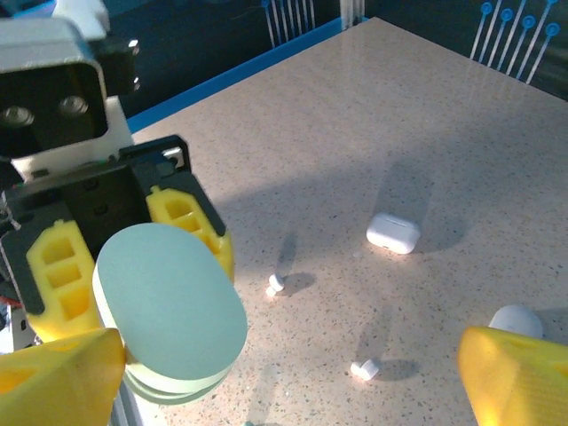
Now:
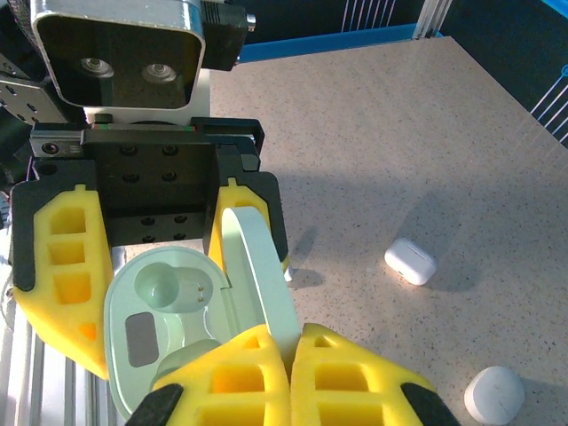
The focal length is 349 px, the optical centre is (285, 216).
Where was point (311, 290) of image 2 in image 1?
[305, 292]
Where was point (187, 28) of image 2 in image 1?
moved
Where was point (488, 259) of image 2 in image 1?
[470, 206]
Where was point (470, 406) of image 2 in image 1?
hidden
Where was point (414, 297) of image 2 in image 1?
[407, 266]
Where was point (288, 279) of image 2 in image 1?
[279, 288]
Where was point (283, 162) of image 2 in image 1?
[249, 182]
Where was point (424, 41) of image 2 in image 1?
[352, 29]
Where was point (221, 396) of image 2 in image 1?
on the gripper
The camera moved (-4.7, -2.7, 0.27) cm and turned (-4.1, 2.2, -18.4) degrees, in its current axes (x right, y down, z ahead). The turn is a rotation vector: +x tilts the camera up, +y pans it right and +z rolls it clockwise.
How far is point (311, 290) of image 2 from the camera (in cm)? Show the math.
In image 1: (305, 292)
Lens distortion: small
Without the rotation = (305, 292) rotated by (4.1, -2.2, 18.4) degrees = (271, 267)
Disparity in x = 271 - 311 = -40 px
Pixels from centre = 271 - 285 = -14 px
Depth = (focal length * move right - pixels from centre * move ahead) / disparity = (349 * (-4.7) - (-14) * 0.27) / (-40) = (-1640.3 - (-3.78)) / (-40) = -1636.52 / (-40) = 40.9 cm
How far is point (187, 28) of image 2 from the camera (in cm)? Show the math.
In image 1: it moved, so can't triangulate
Depth ≈ 9.2 cm
